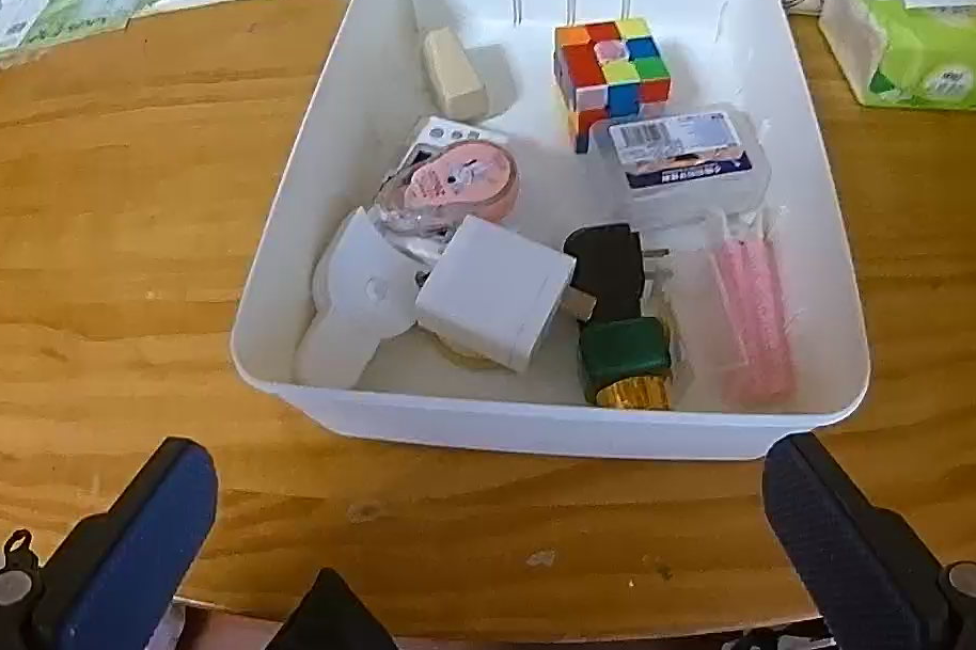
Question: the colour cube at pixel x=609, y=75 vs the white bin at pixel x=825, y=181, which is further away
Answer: colour cube

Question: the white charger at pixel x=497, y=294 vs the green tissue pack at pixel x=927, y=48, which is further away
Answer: green tissue pack

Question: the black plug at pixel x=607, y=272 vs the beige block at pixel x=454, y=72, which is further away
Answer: beige block

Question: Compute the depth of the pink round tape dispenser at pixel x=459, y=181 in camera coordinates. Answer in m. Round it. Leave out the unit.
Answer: 0.32

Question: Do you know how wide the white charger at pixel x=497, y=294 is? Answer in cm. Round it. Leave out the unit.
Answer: 6

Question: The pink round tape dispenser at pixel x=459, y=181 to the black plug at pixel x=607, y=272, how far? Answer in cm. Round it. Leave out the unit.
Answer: 8

